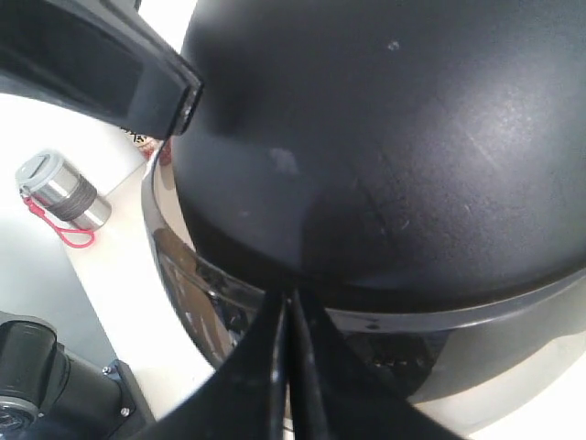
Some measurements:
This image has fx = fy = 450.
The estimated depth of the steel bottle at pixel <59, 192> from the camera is 76 cm.
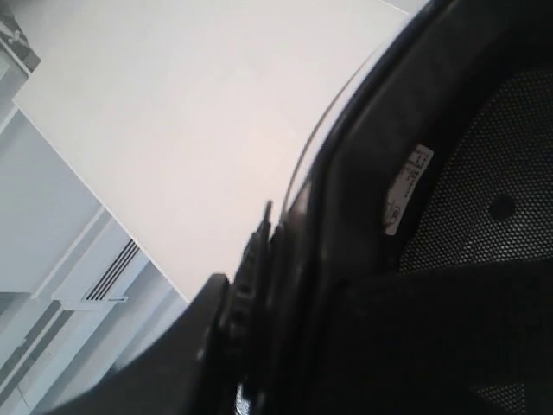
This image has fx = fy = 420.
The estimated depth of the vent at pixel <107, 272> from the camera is 312 cm.
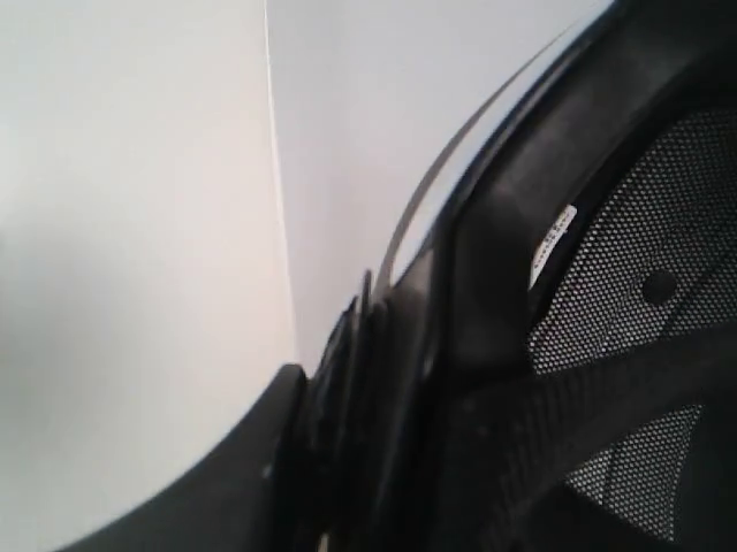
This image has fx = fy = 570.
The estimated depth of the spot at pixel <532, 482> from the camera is 7 cm.
